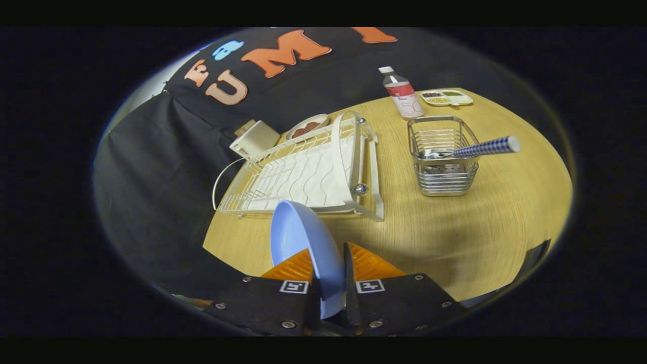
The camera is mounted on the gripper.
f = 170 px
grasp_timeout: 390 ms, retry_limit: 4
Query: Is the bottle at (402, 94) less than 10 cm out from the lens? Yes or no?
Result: No.
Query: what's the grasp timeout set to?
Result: 390 ms
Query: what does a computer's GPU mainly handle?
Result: graphics and parallel computation
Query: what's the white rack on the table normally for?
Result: drying dishes
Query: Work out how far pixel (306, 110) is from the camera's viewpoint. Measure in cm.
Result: 67.3
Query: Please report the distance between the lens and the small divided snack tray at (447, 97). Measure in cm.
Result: 30.5
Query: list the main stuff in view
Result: blue bowl, white dish rack, wire basket, bottle, plates, table, wall letters
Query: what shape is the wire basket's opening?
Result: It's roughly rectangular with rounded corners.
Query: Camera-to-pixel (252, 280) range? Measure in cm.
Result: 7.3
